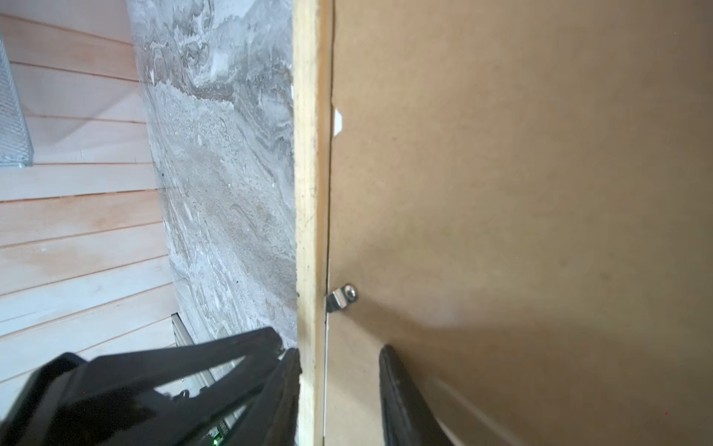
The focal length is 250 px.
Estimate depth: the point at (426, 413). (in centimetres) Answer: 6.3
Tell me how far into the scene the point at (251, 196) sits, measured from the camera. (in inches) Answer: 7.3
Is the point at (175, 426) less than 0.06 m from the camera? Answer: Nope.
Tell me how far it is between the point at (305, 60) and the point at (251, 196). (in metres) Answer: 0.115
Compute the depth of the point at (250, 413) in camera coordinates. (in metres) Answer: 0.065
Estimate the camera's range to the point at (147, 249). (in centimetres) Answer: 52.1
